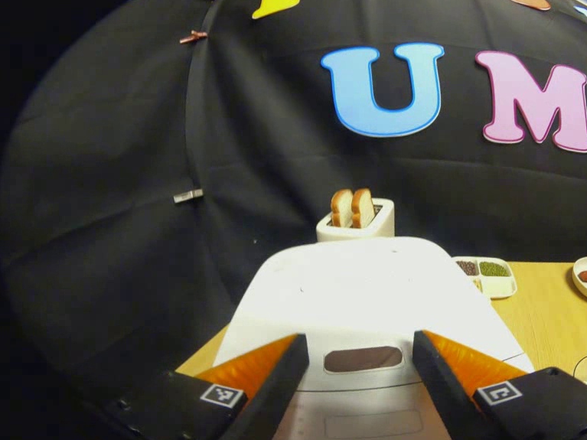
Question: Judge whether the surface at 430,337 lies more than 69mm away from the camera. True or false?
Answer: true

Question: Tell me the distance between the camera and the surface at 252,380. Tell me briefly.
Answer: Roughly 90mm.

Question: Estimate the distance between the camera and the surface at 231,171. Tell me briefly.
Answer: Roughly 807mm from the viewpoint.

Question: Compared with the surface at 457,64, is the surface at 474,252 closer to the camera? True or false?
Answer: false

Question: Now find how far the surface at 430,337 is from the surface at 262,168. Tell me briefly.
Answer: roughly 720mm

